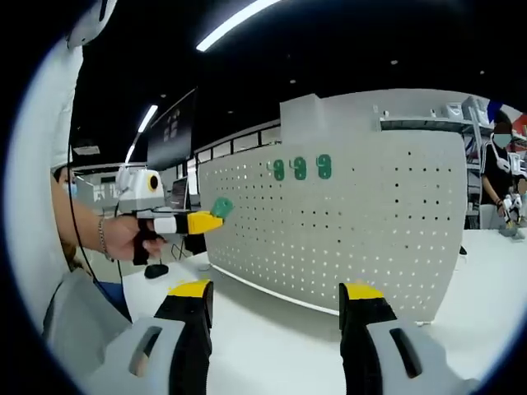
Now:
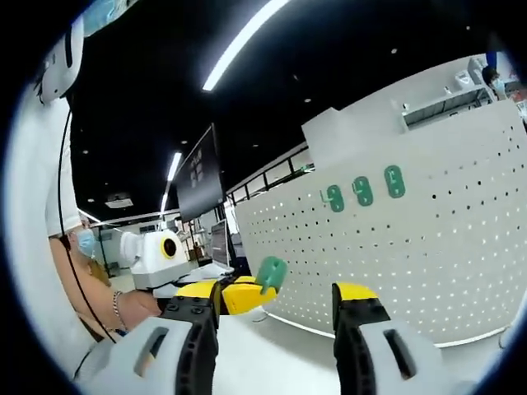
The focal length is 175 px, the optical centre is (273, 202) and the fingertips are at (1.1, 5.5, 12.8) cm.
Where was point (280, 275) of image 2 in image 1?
[227, 210]
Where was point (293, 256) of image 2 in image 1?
[239, 211]
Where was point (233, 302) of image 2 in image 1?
[193, 223]
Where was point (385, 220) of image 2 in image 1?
[315, 194]
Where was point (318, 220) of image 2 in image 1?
[263, 184]
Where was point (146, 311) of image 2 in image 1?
[129, 232]
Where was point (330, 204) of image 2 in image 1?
[274, 173]
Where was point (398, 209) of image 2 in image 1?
[325, 188]
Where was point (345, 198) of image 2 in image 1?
[286, 171]
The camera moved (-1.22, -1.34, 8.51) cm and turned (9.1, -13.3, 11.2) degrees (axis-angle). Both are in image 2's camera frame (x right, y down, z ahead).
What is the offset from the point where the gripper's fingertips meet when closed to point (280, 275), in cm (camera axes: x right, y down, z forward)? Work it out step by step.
In image 1: (227, 210)
Lens distortion: too large to triangulate
Estimated depth: about 16.9 cm
Right of the camera: about 0.7 cm
Down from the camera: about 7.5 cm
Offset = (right, down, depth) - fingertips = (0.7, 7.5, 16.9) - (1.1, 5.5, 12.8) = (-0.4, 2.0, 4.1) cm
Is that point where the fingertips would close? no
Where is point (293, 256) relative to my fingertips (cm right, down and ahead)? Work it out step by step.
In image 1: (239, 211)
Lens distortion: too large to triangulate
Estimated depth: about 36.7 cm
Right of the camera: about 4.5 cm
Down from the camera: about 11.8 cm
Offset = (right, down, depth) - fingertips = (4.5, 11.8, 36.7) - (1.1, 5.5, 12.8) = (3.4, 6.3, 23.9) cm
Is that point where the fingertips would close? no
